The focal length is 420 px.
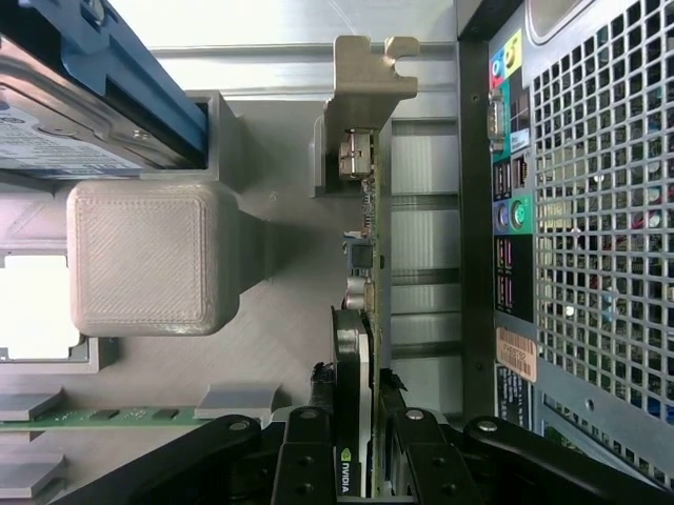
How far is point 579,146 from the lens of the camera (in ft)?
0.452

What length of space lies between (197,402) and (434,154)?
18.1 cm

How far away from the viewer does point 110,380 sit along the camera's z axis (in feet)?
0.701

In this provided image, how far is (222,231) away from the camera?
7.8 cm

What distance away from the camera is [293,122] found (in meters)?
0.213

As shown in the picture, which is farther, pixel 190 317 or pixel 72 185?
pixel 72 185

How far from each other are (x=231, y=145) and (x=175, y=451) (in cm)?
14.1

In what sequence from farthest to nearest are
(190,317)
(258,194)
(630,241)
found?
(258,194) > (630,241) > (190,317)

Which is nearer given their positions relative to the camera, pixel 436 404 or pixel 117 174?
pixel 117 174

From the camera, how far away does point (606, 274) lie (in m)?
0.127

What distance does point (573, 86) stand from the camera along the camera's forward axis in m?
0.139

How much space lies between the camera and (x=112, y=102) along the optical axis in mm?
102

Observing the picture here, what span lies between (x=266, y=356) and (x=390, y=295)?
0.072 metres

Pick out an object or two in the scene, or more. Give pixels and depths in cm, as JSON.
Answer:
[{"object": "upright gpu", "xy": [358, 336], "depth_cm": 14.5}]

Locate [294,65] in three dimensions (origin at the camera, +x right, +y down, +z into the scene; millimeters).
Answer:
(-22, -101, 217)

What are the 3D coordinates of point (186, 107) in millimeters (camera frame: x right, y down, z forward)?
(-55, -55, 152)

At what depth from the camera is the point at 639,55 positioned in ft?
0.363

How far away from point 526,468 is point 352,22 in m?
0.216
